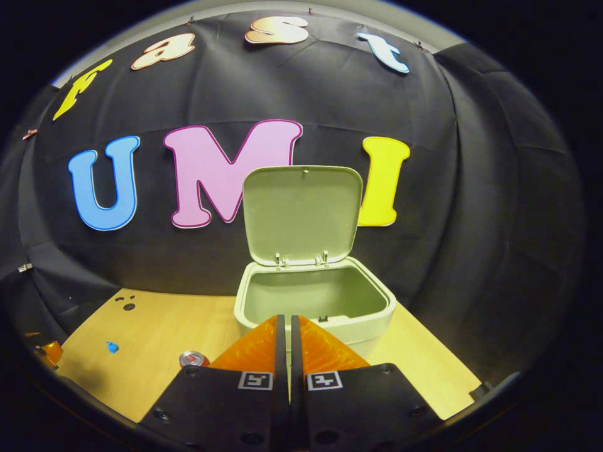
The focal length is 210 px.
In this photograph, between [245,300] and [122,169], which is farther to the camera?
[122,169]

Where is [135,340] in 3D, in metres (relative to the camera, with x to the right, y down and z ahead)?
(-0.471, 0.375, 0.337)

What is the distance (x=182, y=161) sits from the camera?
0.420 metres

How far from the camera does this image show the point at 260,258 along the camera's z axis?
34.5cm

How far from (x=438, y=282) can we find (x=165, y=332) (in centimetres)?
102.7

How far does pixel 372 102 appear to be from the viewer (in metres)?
0.444

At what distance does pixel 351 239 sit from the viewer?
0.366m

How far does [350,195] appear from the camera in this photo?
34.0 centimetres

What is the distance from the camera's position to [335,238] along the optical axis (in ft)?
1.183

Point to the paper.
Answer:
(112, 346)

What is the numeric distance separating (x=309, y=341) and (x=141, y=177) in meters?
0.580

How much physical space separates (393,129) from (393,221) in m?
0.322

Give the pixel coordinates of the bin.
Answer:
[260,300]

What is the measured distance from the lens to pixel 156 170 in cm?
41.3

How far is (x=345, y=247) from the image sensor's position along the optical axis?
368 millimetres

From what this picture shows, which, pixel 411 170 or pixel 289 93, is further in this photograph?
pixel 411 170

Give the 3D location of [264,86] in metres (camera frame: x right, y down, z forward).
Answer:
(-0.083, -0.403, 0.389)

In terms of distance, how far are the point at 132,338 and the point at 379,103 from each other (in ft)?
3.485

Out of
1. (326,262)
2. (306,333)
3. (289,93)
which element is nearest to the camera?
(306,333)
